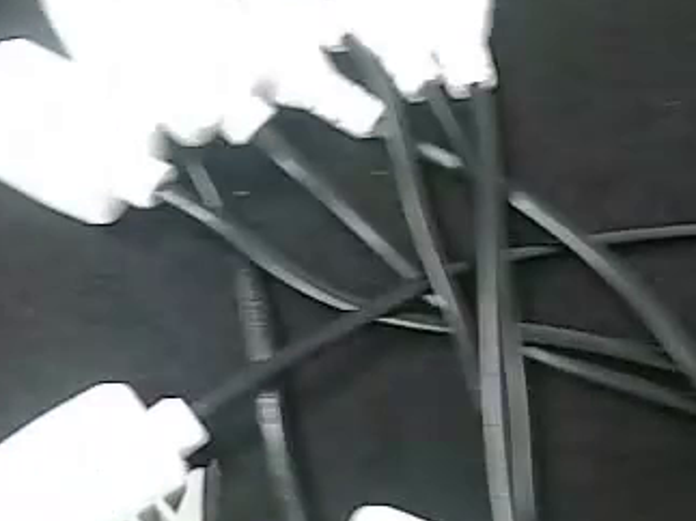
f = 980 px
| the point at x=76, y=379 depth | 22.0 cm |
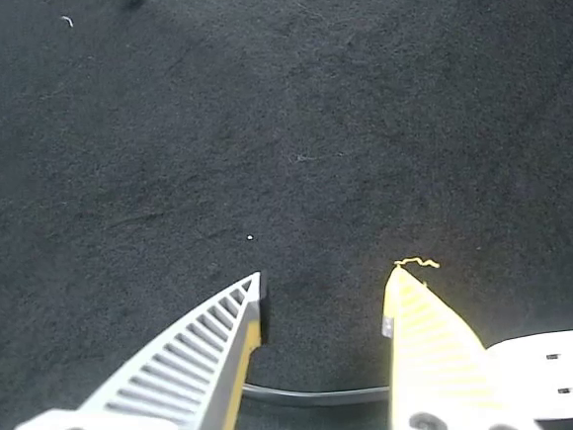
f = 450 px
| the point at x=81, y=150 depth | 22.4 cm |
